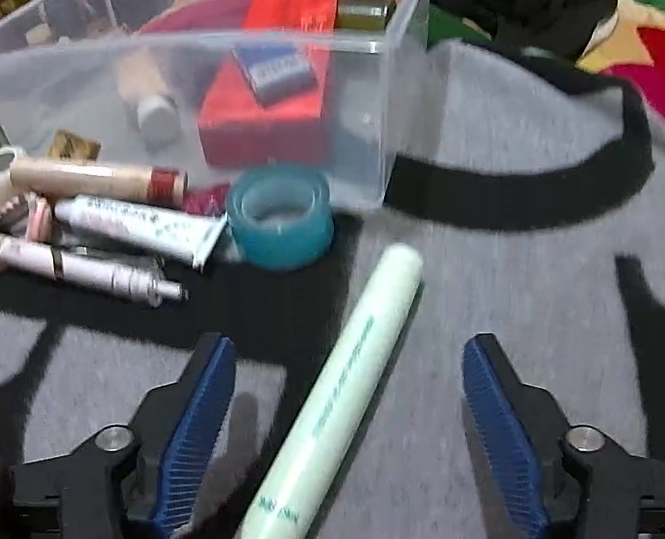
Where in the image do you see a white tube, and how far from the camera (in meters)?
(142,222), 0.175 meters

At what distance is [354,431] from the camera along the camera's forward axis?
0.124 meters

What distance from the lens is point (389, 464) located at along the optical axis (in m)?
0.124

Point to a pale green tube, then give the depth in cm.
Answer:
[346, 395], 12.4 cm

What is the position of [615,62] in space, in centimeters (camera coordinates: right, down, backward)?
(32.2, -22.9, -44.4)

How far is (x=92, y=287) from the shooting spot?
165 millimetres

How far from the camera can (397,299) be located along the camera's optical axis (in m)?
0.146

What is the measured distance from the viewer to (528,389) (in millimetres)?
91

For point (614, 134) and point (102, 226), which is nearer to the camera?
point (102, 226)

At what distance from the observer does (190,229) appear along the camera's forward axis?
0.173 meters

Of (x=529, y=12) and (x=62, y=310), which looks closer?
(x=62, y=310)

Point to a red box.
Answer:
(269,114)

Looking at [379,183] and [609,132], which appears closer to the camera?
[379,183]

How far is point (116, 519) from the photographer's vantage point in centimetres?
6.0

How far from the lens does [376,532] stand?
112mm

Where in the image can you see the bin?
(394, 97)

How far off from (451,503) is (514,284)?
0.080 m

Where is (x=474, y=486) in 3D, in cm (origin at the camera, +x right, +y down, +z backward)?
(3.8, 5.9, -11.8)

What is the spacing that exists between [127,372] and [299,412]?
58mm

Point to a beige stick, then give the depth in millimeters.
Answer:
(95,180), 185 millimeters

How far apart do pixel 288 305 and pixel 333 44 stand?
0.280ft

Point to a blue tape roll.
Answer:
(280, 215)

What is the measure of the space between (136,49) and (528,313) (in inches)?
6.67
